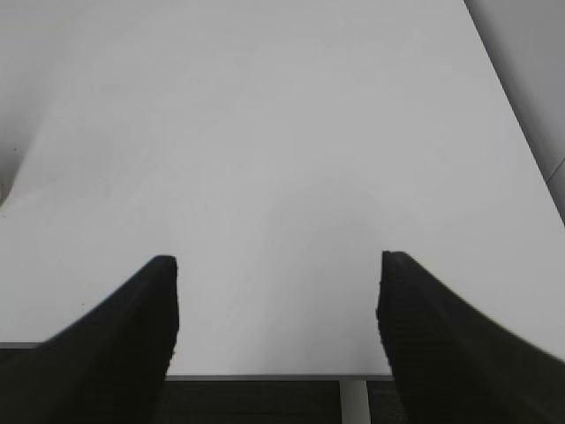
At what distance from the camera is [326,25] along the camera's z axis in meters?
0.597

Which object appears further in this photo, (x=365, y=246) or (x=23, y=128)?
(x=23, y=128)

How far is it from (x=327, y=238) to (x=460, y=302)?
310 mm

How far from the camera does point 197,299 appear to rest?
0.367m

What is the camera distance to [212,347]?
0.344 m

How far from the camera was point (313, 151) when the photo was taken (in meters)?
0.463

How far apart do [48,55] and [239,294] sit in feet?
1.376

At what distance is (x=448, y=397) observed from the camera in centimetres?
7.8

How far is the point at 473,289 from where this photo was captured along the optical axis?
1.221 feet

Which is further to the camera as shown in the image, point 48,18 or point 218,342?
point 48,18

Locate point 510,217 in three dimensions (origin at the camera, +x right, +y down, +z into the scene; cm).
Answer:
(21.4, 2.0, 41.4)

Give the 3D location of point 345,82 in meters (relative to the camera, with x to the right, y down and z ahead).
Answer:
(0.074, -0.138, 0.527)

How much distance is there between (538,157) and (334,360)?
344 mm

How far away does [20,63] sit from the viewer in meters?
0.551

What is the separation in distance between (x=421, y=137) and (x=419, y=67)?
0.120 meters

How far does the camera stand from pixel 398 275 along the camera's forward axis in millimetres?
103

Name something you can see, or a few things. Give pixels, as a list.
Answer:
- white table leg (353,402)

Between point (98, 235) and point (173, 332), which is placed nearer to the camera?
point (173, 332)
